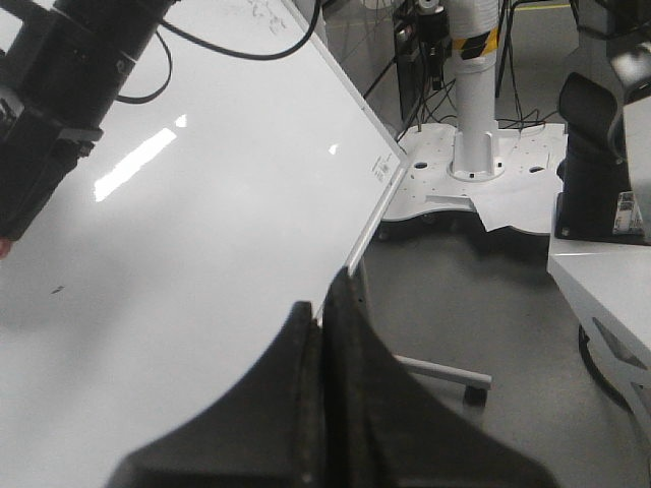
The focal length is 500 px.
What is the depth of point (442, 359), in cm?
138.0
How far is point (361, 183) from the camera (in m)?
0.74
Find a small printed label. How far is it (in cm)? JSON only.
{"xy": [627, 218], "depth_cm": 46.8}
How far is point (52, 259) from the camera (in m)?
0.41
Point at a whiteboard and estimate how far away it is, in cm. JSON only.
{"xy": [225, 195], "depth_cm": 53.7}
